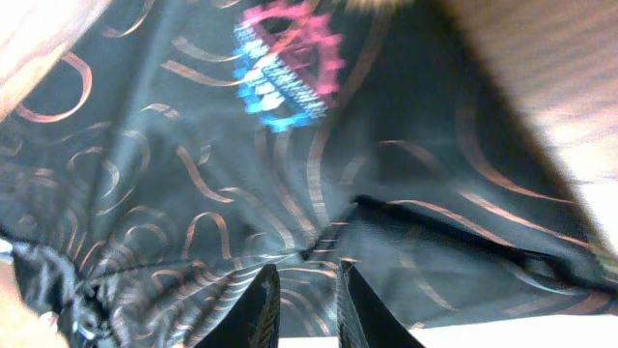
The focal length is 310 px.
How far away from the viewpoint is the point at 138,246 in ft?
0.808

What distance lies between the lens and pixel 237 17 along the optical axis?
0.125 meters

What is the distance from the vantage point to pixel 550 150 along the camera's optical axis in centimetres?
10.5

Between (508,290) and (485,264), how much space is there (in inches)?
0.66

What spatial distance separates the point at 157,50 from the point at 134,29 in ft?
0.050

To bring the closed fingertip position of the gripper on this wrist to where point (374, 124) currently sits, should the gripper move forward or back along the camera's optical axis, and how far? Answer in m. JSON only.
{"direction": "forward", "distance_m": 0.028}

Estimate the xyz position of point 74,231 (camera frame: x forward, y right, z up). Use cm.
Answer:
(28.3, -21.1, -5.4)

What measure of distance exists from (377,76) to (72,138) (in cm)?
21.5

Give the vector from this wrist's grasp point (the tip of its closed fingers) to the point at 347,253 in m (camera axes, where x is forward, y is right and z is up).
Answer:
(0.063, 0.021, -0.006)

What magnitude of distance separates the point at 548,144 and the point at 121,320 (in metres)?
0.373

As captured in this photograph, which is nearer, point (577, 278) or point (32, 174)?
point (577, 278)

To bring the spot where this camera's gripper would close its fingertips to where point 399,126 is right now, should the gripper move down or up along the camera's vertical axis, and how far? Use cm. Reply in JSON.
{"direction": "up", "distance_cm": 5.2}

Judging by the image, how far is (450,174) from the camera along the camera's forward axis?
0.120 meters

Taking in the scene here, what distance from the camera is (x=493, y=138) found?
0.359ft

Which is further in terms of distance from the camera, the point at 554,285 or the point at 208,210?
the point at 208,210

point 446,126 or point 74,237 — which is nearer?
point 446,126

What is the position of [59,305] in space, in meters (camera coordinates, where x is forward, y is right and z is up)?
(0.327, -0.260, -0.140)

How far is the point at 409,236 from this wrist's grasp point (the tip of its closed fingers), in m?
0.063

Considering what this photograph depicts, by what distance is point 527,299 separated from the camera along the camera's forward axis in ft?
0.429

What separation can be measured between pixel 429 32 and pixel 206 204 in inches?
5.86

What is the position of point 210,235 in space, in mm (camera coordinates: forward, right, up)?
(201, -61, -40)

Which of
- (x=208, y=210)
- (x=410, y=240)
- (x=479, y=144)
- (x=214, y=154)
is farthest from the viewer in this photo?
(x=208, y=210)

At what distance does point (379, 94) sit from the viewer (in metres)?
0.117

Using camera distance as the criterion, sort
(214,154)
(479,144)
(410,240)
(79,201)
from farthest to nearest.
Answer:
1. (79,201)
2. (214,154)
3. (410,240)
4. (479,144)

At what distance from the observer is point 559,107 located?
0.099 m

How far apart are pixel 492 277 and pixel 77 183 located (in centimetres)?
28.3

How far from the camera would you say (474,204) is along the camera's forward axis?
0.122 meters
